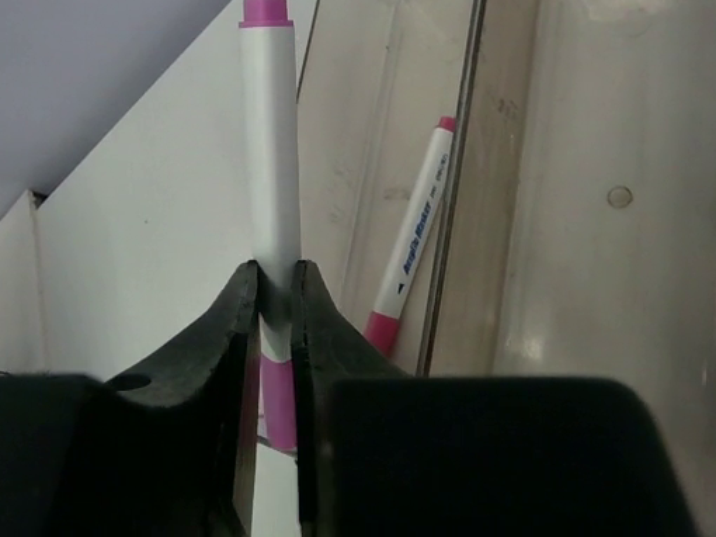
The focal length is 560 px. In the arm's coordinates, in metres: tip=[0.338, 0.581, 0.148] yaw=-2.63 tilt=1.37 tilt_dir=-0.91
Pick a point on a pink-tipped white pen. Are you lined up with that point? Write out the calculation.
Pink-tipped white pen: at (267, 30)
Where the gripper would land if it went straight down: (280, 275)
Offset right in the image ≈ 0.029 m (measured parallel to the ground, though from here the point appears left of the landing spot)
Offset up in the image ≈ 0.039 m
Image right, in the arm's axes = (cos(yaw), sin(yaw)) = (cos(-2.63), sin(-2.63)) = (-0.872, -0.490)
Image up, in the arm's axes = (-sin(yaw), cos(yaw)) = (0.490, -0.872)
Move = offset right · image right + offset up · image up = 0.029 · (-0.872, -0.490) + 0.039 · (0.490, -0.872) = (-0.006, -0.048) m
New position = tip + move = (0.338, 0.581) + (-0.006, -0.048) = (0.332, 0.533) m
Length of the move = √((-0.006)² + (-0.048)²) = 0.048 m
Lined up (within 0.02 m)? 0.048 ≥ 0.02, so no
